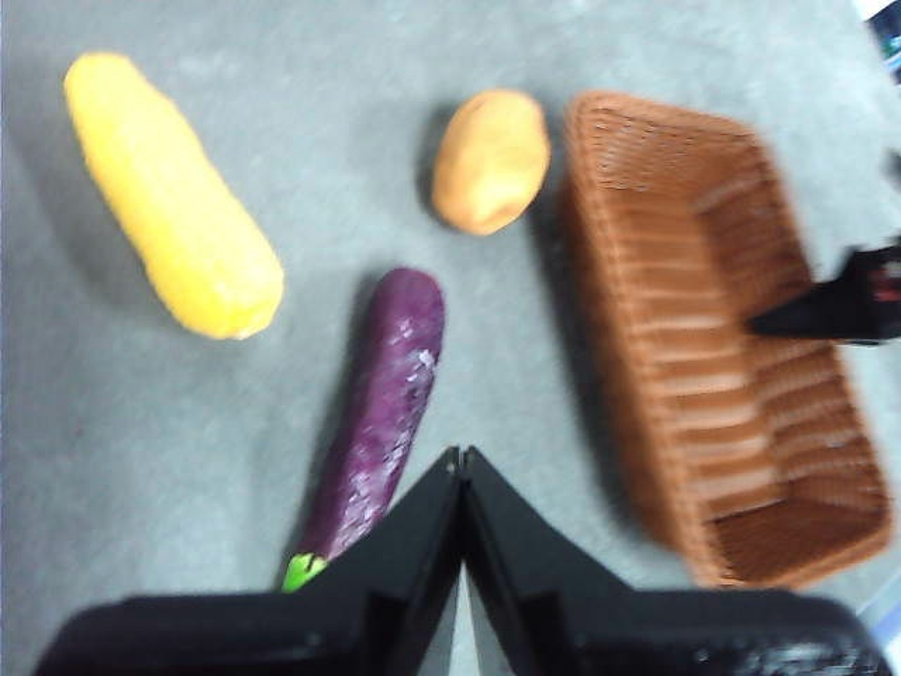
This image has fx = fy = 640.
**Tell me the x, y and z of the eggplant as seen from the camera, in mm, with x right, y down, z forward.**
[-30, 18, 279]

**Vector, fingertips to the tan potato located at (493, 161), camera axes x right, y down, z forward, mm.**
[17, -118, 195]

